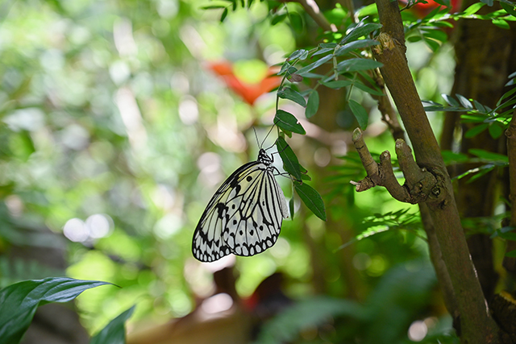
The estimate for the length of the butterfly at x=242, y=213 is 65 mm.
